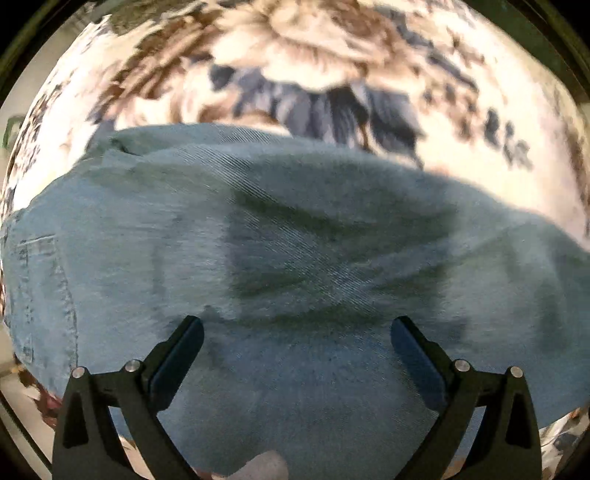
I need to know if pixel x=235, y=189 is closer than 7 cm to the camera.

No

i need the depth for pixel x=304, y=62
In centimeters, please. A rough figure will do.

11 cm

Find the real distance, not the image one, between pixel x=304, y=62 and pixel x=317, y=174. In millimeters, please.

87 mm

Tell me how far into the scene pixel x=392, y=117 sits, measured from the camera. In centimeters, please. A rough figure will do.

11 cm

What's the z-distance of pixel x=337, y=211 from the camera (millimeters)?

104 mm

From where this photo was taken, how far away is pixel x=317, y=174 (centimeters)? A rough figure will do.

10 cm

